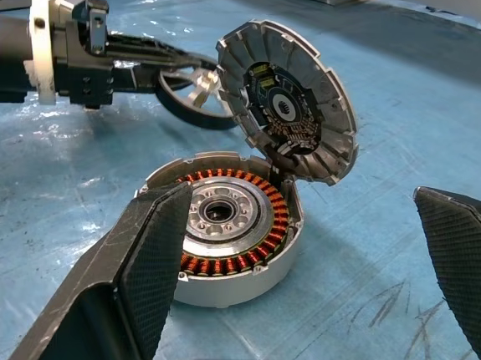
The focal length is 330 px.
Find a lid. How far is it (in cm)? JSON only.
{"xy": [289, 102], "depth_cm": 16.4}
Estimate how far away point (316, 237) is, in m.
0.206
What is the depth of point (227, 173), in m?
0.210
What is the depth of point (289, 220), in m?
0.185
